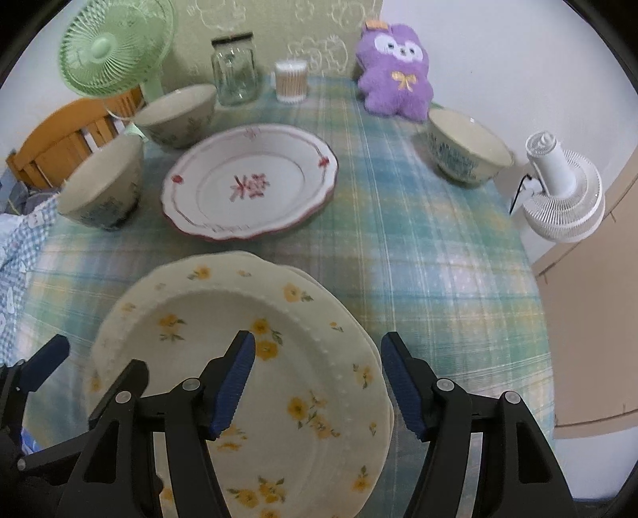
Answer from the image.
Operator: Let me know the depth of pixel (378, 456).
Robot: Roughly 10.5 cm from the viewpoint.
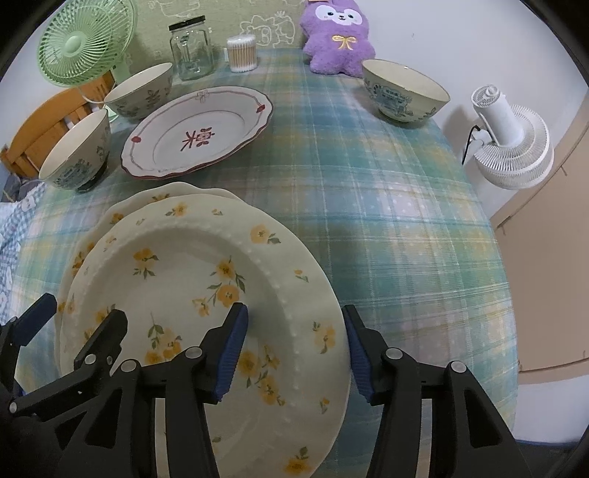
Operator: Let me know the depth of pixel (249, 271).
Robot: Roughly 12.0 cm from the viewpoint.
